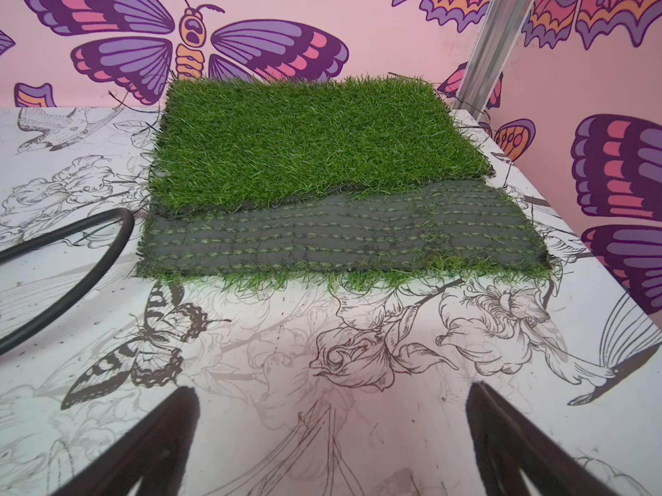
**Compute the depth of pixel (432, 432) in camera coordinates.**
Judging by eye, pixel (432, 432) is 6.3 inches from the camera.

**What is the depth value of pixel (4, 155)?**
From the lens, pixel (4, 155) is about 11.0 inches away.

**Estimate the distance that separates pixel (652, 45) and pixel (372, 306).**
Pixel (652, 45) and pixel (372, 306) are 12.2 inches apart.

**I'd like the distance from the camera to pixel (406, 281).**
The distance between the lens and pixel (406, 281) is 8.7 inches.

